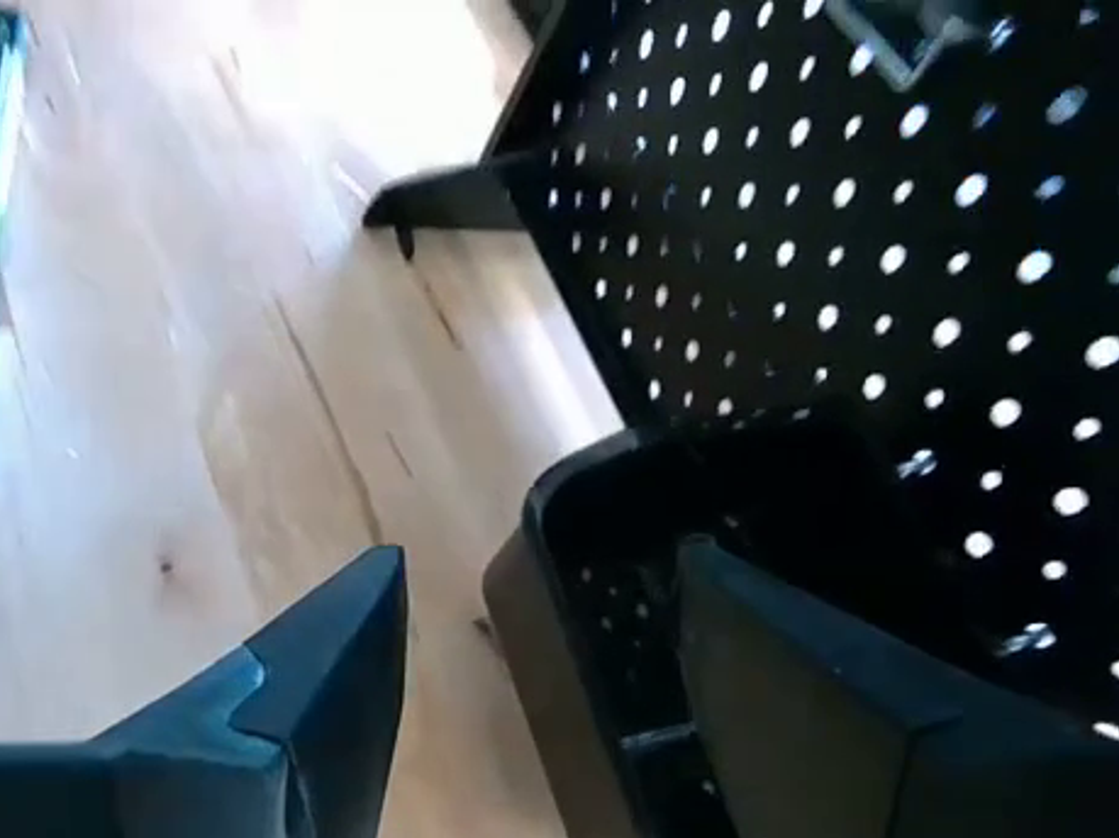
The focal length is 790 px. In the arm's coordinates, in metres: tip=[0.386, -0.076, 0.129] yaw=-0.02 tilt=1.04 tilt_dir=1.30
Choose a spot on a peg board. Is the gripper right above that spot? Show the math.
Peg board: at (934, 254)
Spot straight below the gripper: (312, 788)
Gap right in the picture: about 0.118 m
Gap up in the picture: about 0.112 m
Picture right, in the arm's axes = (cos(yaw), sin(yaw)) = (cos(-0.02), sin(-0.02)) = (1.000, -0.020)
Picture up, in the arm's axes = (-sin(yaw), cos(yaw)) = (0.020, 1.000)
Move = gap right * picture right + gap up * picture up = 0.118 * (1.000, -0.020) + 0.112 * (0.020, 1.000) = (0.120, 0.110) m
Goal = tip + move = (0.386, -0.076) + (0.120, 0.110) = (0.506, 0.034) m
Distance to move = sqrt(0.120^2 + 0.110^2) = 0.163 m
Lined up (within 0.02 m)? 0.163 >= 0.02, so no
